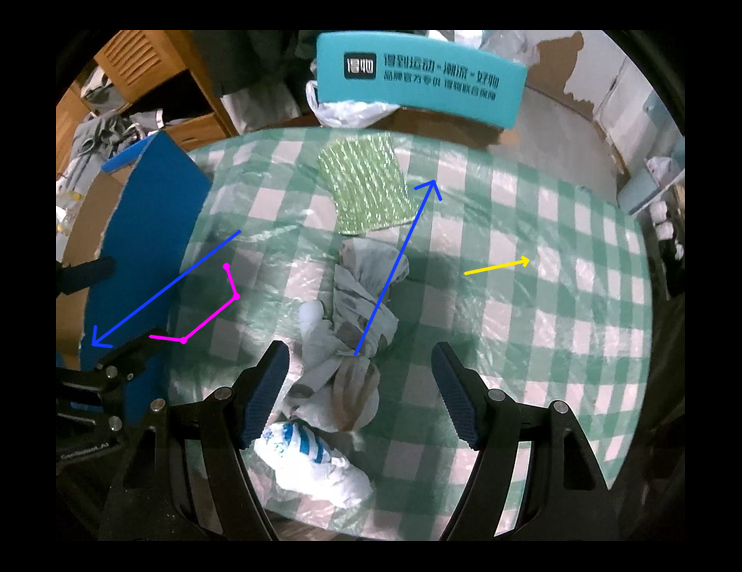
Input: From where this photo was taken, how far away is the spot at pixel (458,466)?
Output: Looks like 156mm.
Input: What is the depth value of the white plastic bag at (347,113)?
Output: 332mm or so.
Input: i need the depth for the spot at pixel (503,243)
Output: Estimated at 206mm.
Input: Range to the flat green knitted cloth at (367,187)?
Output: It's about 211mm away.
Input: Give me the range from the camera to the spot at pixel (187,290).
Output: I'd say 204mm.
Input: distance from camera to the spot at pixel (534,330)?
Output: It's 188mm away.
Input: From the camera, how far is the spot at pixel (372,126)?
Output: Roughly 377mm.
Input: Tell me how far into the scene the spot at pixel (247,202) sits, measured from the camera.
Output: I'd estimate 223mm.
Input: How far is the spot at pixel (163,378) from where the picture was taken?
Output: I'd estimate 183mm.
